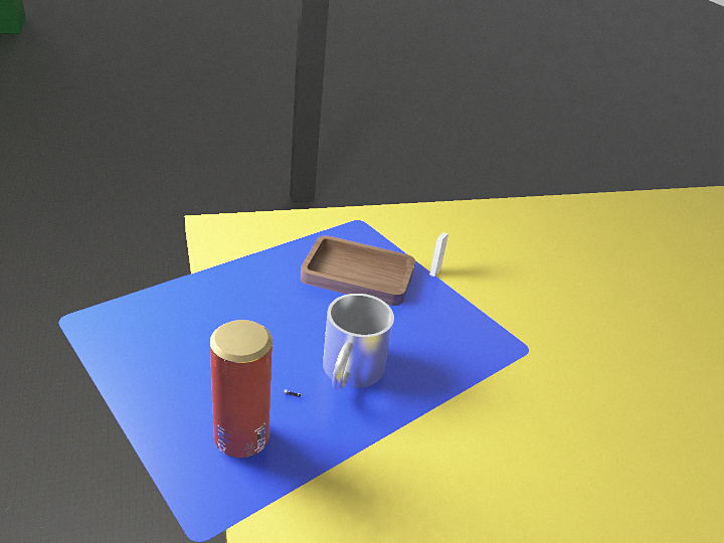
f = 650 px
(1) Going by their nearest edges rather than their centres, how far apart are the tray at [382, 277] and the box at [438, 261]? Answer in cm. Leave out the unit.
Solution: 2.3
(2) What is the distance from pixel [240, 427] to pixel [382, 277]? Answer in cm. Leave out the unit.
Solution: 34.1
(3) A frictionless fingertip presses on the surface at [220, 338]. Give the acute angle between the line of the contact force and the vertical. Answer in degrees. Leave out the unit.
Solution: 1
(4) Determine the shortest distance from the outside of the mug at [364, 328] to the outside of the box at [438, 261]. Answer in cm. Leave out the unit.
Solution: 17.5
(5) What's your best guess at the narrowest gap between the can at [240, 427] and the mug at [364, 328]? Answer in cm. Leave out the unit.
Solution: 7.0
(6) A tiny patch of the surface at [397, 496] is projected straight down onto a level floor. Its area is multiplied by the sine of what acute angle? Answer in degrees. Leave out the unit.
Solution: 90
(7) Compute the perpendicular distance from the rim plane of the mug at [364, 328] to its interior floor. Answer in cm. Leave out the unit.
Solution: 7.3
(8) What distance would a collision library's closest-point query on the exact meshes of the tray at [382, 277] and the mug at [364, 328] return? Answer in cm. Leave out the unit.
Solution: 8.5
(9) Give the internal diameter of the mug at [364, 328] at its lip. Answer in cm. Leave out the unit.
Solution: 6.4
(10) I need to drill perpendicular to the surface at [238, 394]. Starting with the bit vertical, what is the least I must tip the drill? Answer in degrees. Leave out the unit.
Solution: 90
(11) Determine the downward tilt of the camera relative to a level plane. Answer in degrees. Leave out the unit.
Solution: 36
